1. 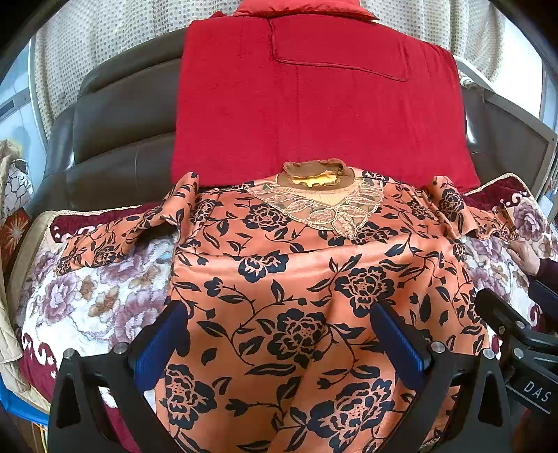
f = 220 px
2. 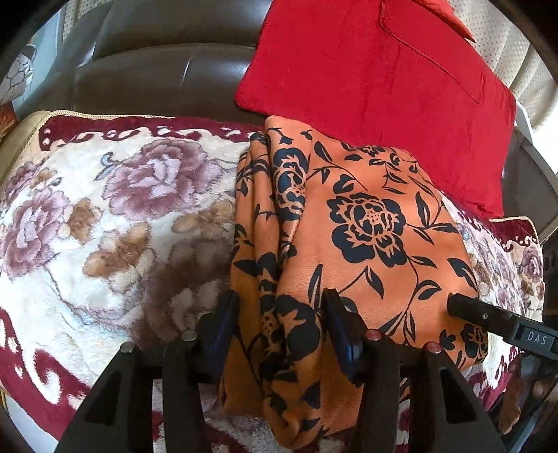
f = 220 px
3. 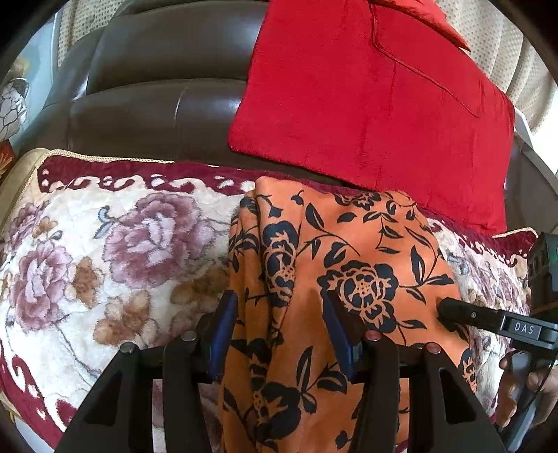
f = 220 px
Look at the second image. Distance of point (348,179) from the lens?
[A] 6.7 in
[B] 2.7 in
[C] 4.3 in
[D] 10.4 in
A
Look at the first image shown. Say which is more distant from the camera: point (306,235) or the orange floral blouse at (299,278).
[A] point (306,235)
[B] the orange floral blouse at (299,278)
A
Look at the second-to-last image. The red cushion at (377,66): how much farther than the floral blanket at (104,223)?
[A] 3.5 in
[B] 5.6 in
B
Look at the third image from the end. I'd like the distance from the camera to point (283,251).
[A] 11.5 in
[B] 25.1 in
A
